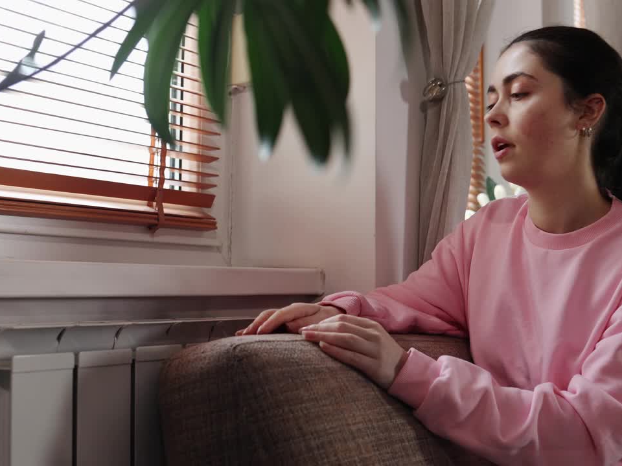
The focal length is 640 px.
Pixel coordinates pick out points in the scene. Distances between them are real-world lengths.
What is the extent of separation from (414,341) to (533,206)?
1.16 ft

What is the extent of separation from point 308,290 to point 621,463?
0.86m

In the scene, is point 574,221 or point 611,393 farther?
point 574,221

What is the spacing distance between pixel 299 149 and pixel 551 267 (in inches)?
39.2

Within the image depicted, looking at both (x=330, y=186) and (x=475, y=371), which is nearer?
(x=475, y=371)

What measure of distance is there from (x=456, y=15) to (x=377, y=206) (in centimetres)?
53

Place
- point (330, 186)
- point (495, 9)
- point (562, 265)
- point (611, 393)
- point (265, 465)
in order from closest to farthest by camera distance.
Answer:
point (265, 465), point (611, 393), point (562, 265), point (330, 186), point (495, 9)

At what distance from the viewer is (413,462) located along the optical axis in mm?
792

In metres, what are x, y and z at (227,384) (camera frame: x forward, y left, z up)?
(0.76, 0.10, -0.18)

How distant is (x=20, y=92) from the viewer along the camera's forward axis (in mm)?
270

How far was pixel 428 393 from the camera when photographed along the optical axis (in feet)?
2.74

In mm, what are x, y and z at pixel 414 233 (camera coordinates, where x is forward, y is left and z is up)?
(1598, -260, -1)

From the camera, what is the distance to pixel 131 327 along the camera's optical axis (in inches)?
40.8

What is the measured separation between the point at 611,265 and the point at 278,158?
0.65 meters

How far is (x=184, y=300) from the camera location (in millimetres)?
1411

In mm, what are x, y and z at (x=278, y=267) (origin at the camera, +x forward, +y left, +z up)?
(1661, 83, -90)

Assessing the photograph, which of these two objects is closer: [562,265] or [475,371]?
[475,371]

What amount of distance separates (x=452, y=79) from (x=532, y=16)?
831mm

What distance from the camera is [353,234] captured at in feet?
5.13

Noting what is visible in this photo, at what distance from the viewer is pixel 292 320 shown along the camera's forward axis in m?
1.00

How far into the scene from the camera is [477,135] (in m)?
2.43

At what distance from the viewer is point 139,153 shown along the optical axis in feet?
4.15

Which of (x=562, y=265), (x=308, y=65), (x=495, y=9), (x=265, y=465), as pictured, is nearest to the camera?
(x=308, y=65)
